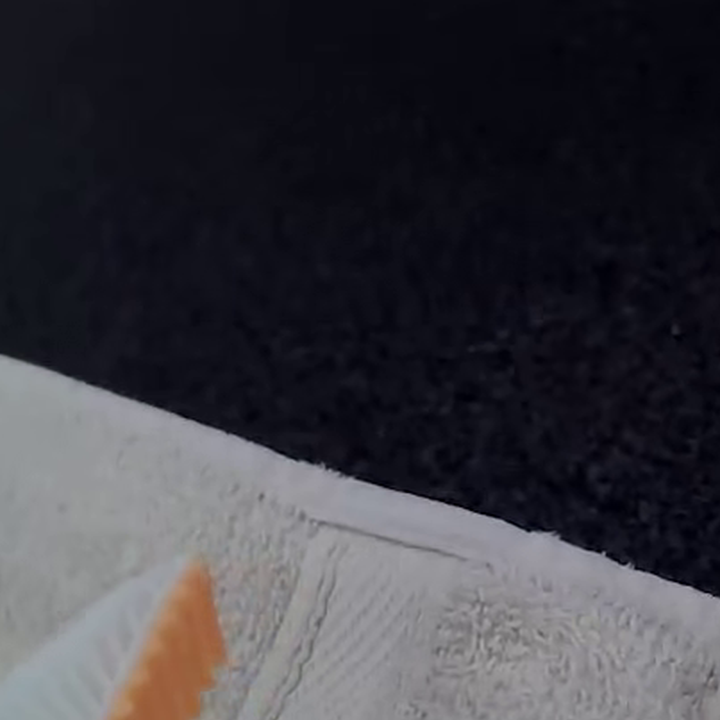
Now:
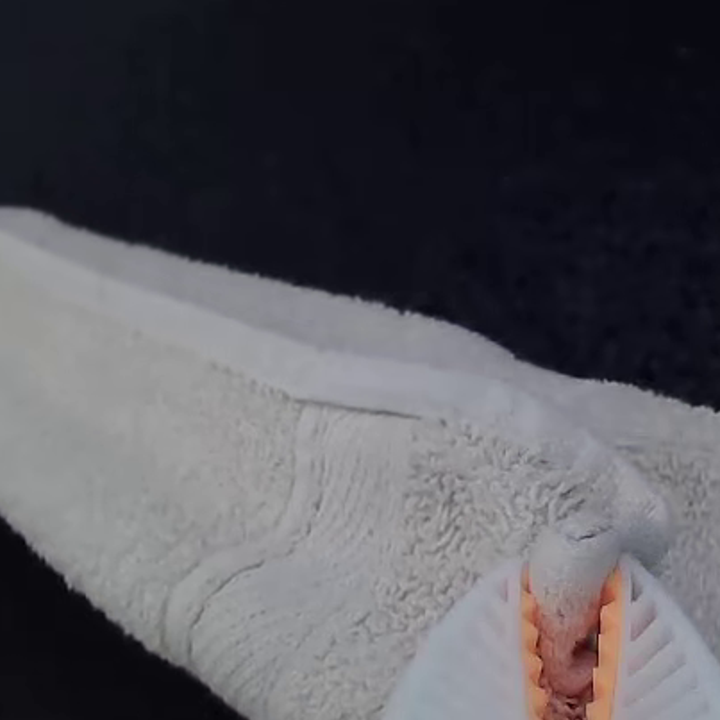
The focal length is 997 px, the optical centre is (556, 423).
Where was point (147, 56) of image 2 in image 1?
out of view
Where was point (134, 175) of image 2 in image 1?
out of view
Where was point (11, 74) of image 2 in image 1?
out of view
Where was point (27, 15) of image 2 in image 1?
out of view
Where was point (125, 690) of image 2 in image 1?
out of view
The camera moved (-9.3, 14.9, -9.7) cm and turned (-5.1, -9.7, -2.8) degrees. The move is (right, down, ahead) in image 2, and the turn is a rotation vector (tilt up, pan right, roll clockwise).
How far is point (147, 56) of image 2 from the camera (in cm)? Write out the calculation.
Match in image 1: out of view, so can't triangulate
Estimated depth ≈ 36.8 cm
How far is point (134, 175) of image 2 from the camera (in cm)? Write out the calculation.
Match in image 1: out of view, so can't triangulate
Estimated depth ≈ 32.3 cm
